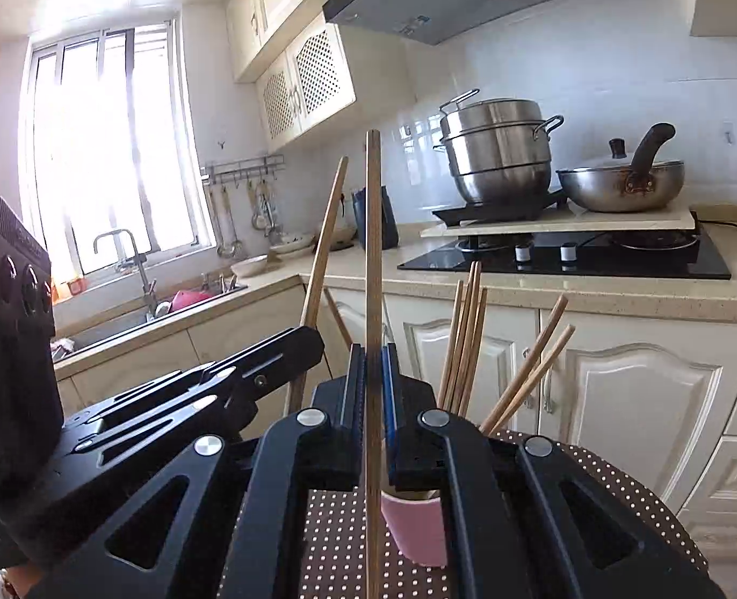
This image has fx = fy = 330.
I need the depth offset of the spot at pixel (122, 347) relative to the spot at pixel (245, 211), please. approx. -70.0 centimeters
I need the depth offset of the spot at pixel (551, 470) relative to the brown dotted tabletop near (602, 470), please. approx. -16.0 centimeters
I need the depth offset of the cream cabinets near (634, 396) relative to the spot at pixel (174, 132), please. approx. -82.5 centimeters
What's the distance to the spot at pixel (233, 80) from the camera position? approx. 123.1 centimeters
